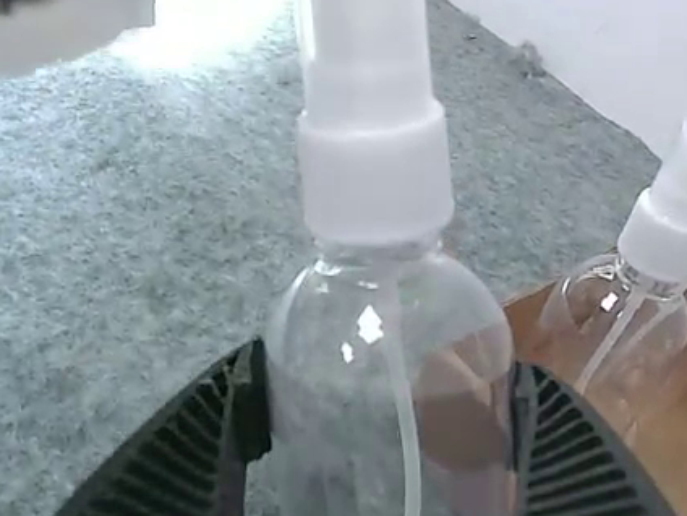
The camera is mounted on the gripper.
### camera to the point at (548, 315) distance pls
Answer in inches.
about 9.1 in

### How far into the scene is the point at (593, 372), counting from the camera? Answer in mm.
about 228 mm

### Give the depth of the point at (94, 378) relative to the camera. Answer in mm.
about 262 mm

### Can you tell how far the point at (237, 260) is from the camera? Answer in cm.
about 31.7 cm

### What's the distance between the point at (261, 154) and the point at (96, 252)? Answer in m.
about 0.104 m

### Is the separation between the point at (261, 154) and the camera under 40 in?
yep

